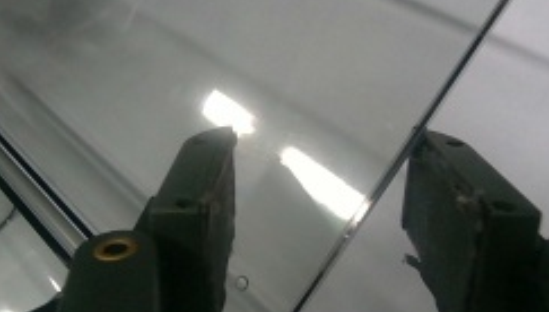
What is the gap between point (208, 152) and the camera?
3.67 inches

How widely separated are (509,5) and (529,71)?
3.5 cm

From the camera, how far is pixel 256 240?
0.534 ft

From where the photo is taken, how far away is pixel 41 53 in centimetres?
23.4

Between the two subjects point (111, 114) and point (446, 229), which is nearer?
point (446, 229)

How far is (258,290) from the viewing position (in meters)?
0.15

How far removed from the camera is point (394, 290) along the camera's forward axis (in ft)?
0.48

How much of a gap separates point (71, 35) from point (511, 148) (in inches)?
7.90

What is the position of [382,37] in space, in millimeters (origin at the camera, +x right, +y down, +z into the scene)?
(44, -49, 200)

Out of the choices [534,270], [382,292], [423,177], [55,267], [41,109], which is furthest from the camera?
[41,109]

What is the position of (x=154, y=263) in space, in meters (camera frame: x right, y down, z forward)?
(-0.016, 0.015, 0.068)

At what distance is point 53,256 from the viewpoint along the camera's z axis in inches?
6.75

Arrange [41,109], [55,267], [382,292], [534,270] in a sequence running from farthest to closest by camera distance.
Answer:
[41,109] → [55,267] → [382,292] → [534,270]

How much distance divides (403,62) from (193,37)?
93 mm

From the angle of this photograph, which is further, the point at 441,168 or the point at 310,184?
the point at 310,184

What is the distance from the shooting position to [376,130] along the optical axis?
177 millimetres

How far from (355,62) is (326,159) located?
4.6cm

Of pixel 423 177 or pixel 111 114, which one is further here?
pixel 111 114

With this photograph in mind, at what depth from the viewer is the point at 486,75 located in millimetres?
182

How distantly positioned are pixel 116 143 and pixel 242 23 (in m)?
0.08

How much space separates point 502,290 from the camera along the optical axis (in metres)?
0.07

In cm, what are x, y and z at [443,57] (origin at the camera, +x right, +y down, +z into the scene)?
(6.5, -3.8, 18.9)

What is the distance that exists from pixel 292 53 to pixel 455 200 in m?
0.14
